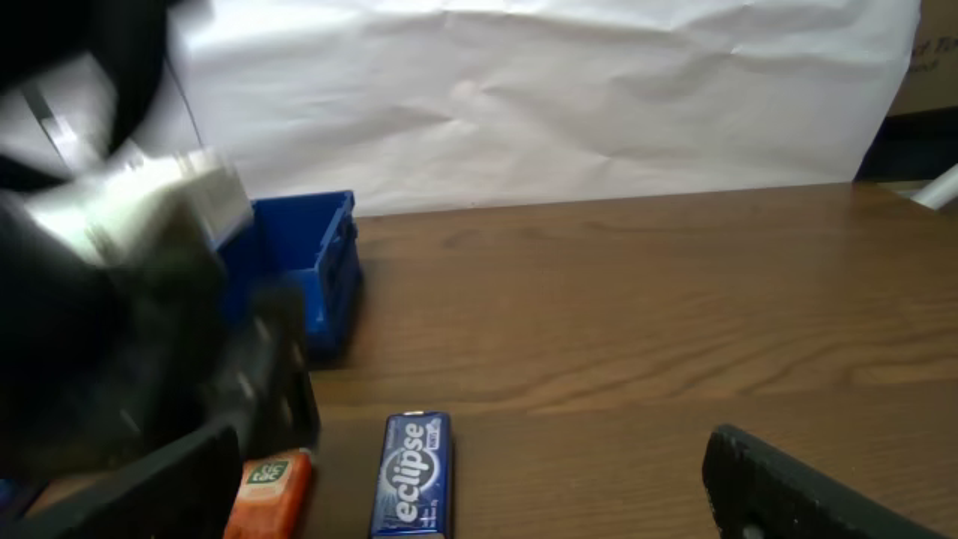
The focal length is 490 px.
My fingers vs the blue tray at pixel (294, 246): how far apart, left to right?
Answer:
0.188 metres left
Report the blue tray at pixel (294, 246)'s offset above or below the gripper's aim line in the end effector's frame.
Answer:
0.133 metres down
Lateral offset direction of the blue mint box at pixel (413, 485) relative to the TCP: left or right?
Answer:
left
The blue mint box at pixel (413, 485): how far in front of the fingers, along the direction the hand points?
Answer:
0.098 metres
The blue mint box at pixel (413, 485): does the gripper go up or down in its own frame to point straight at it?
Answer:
down
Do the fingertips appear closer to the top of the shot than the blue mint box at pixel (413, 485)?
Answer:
yes
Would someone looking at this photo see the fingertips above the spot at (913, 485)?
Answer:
yes
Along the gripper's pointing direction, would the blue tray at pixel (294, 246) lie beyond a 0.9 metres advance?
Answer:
no
